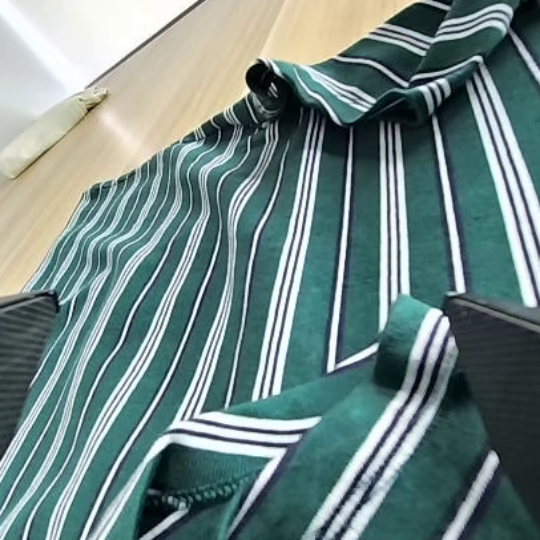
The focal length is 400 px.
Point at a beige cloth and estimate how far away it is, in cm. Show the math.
Pixel: (55, 123)
Endpoints: (1, 172), (95, 87)
Span in pixels = √((95 - 1)² + (172 - 87)²) = 127 px
Physical span ≈ 21.6 cm
Distance = focal length · physical span / span in pixels = 400 · 21.6 / 127 = 68.0 cm
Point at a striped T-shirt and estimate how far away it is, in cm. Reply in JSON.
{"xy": [250, 385], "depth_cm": 14.5}
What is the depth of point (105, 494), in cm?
15.3
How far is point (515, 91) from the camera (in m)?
0.161
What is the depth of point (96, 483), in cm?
15.9
